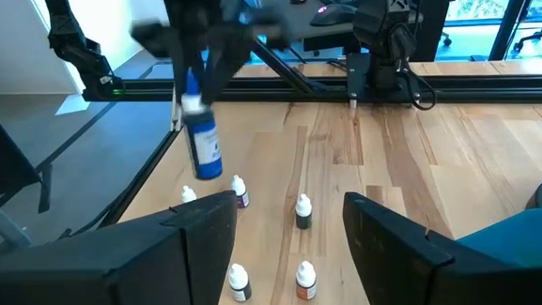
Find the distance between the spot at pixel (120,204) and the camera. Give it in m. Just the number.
0.4

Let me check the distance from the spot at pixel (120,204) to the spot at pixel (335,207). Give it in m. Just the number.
0.3

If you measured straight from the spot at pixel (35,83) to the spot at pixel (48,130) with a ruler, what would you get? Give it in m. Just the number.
0.8

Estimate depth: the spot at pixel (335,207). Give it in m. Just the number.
0.4

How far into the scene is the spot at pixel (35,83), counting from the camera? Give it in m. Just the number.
2.7

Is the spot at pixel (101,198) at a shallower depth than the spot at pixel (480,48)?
yep

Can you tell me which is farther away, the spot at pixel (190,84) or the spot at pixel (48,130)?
spot at pixel (48,130)

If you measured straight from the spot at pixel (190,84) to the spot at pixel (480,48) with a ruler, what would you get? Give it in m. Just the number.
3.1

